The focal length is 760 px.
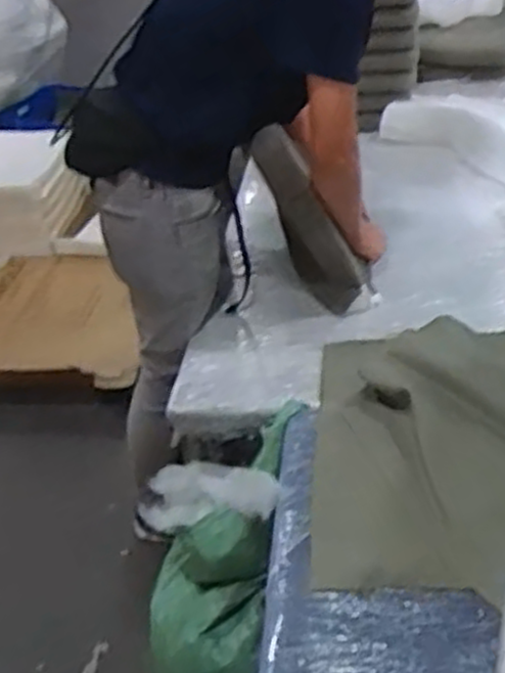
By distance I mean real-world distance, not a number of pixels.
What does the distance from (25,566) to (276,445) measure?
35.00 inches

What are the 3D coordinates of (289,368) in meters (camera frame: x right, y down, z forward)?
(0.066, 0.049, 1.313)

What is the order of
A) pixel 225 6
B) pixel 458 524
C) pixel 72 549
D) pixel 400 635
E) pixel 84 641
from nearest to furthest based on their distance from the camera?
pixel 400 635, pixel 458 524, pixel 225 6, pixel 84 641, pixel 72 549

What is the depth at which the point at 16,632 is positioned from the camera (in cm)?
173.7

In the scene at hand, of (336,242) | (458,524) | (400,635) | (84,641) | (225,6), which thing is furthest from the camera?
(84,641)

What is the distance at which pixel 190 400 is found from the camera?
1300 mm

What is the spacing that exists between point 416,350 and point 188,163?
0.500 m

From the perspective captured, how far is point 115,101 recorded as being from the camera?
4.277 ft

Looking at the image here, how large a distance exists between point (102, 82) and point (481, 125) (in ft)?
3.655

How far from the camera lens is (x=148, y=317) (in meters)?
1.384

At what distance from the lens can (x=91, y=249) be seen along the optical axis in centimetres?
272.6

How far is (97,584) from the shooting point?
180.1 centimetres

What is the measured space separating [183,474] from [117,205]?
0.466m

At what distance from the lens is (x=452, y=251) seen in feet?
5.124

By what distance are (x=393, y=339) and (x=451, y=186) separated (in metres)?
0.696

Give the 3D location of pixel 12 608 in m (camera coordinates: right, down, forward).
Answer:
(-0.479, 0.541, 1.783)

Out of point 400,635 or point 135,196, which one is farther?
point 135,196

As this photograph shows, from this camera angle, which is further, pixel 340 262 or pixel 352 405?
pixel 340 262

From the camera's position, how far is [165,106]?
1.301 meters

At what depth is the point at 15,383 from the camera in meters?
2.305

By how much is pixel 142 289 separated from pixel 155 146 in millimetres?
252

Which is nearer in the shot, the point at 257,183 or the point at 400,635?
the point at 400,635

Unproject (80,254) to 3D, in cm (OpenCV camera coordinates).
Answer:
(-57.7, -29.5, 269.8)
